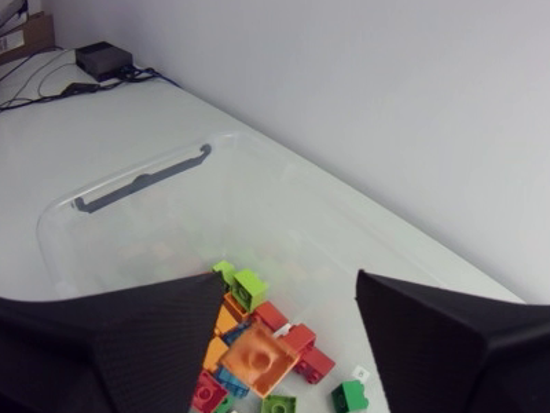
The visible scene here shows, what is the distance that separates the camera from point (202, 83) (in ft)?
2.23

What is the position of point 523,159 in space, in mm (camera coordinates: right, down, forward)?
(329, -61, 317)

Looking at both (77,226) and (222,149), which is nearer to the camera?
(77,226)

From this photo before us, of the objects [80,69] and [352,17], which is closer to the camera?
[352,17]

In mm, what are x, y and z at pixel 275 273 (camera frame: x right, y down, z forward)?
(0, 62, 289)

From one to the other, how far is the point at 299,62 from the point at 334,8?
11.7cm

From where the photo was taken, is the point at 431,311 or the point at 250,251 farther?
the point at 250,251

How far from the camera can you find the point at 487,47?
28.5 cm

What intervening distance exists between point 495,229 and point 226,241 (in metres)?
0.39

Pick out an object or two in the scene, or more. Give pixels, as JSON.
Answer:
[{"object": "orange brick", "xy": [255, 359]}]

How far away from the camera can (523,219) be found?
13.80 inches

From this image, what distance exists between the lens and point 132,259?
0.25m

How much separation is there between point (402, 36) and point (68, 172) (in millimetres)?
564

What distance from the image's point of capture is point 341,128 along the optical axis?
0.50 m

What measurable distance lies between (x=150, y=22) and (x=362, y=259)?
83.6 centimetres

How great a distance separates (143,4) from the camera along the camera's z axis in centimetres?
68.9

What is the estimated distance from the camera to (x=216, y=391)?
0.22m

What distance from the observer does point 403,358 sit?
2.92 inches
